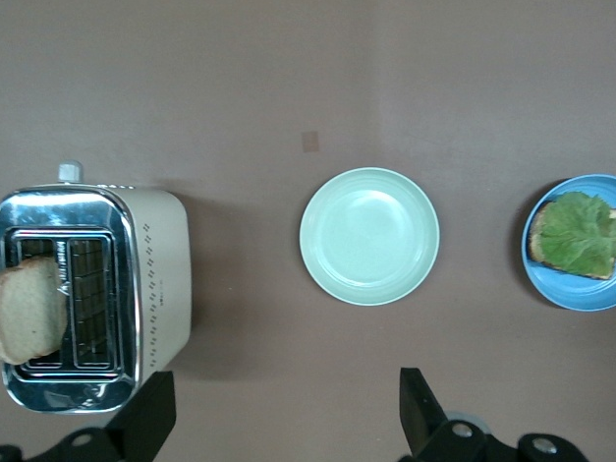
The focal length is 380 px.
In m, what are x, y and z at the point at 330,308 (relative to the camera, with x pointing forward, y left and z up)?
(0.578, -0.034, -0.117)

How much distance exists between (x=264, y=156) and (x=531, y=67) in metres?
0.41

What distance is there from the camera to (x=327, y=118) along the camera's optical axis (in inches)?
21.92

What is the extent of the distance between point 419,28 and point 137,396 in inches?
22.96

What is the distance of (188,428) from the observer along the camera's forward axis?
0.60m

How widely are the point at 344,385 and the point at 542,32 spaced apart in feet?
1.96

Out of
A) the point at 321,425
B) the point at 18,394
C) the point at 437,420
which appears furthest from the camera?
the point at 321,425

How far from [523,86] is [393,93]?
0.19 metres

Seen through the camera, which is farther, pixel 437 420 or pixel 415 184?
pixel 415 184

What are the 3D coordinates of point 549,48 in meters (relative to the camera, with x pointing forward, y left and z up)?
(0.539, -0.347, 0.262)

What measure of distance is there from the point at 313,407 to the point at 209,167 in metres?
0.40

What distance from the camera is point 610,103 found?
21.33 inches

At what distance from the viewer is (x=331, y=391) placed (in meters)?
0.59

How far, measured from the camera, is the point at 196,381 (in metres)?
0.59

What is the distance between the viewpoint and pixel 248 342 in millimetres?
587

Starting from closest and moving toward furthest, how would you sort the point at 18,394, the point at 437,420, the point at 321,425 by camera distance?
the point at 437,420 → the point at 18,394 → the point at 321,425

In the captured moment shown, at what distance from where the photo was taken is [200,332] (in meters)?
0.59

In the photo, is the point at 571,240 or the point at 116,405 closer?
the point at 116,405

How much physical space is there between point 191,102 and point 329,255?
11.92 inches

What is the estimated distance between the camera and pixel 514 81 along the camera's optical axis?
544 mm

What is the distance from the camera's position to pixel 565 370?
0.57m

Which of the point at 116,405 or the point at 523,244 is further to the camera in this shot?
the point at 523,244

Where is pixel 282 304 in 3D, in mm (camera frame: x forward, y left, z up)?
(580, 39, -112)
